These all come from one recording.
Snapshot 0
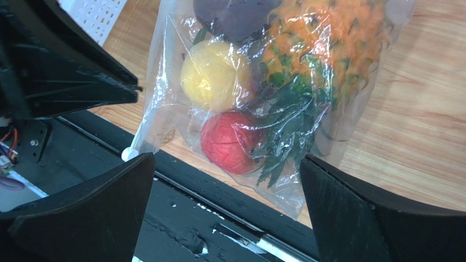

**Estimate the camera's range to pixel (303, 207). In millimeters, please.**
291 mm.

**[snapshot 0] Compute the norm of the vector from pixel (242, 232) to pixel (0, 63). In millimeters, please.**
277 mm.

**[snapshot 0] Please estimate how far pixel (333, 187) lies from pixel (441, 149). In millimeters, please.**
222 mm.

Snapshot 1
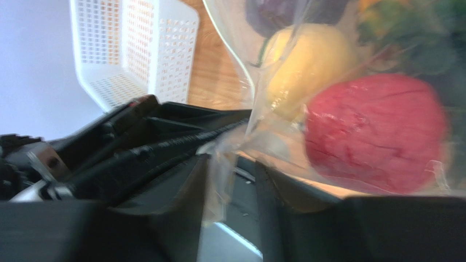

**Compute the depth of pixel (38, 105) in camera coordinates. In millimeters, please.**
656 mm.

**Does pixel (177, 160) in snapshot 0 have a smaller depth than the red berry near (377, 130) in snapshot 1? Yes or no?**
No.

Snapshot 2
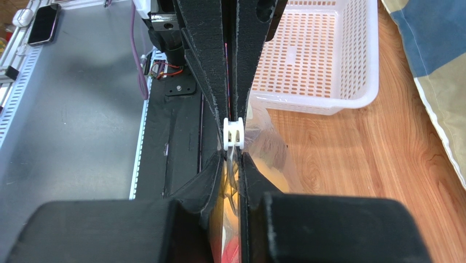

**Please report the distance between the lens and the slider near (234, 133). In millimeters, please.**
121 mm.

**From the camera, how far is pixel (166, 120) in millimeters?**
487 mm.

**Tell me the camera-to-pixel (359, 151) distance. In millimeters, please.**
406 mm.

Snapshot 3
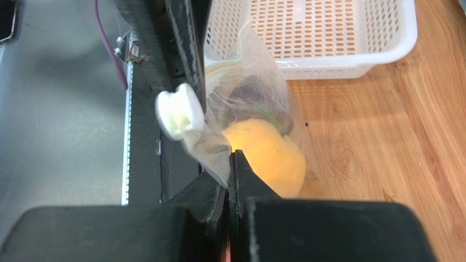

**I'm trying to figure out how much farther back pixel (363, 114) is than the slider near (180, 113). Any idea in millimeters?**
299 mm.

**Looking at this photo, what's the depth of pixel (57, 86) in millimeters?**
555 mm.

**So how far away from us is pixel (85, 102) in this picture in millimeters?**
519 mm.

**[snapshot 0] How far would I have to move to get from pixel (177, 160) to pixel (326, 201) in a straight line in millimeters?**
255 mm.

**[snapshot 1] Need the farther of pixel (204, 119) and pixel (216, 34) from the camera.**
Pixel (216, 34).

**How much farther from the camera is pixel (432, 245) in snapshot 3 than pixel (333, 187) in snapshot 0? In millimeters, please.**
215 mm.

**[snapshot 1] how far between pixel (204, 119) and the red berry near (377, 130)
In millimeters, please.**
111 mm.

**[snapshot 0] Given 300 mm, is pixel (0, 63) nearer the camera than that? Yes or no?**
Yes.

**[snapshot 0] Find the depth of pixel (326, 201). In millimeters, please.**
111 mm.

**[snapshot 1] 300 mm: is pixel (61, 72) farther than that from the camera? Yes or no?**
Yes.

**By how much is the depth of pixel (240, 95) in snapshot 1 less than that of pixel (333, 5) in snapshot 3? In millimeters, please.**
87 mm.

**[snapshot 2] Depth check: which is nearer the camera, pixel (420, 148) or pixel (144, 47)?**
Pixel (420, 148).

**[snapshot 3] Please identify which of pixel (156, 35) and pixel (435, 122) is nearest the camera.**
Pixel (156, 35).

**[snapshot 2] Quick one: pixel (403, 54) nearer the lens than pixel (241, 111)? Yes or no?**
No.

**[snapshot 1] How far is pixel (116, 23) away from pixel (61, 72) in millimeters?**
244 mm.

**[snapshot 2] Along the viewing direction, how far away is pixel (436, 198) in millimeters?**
359 mm.

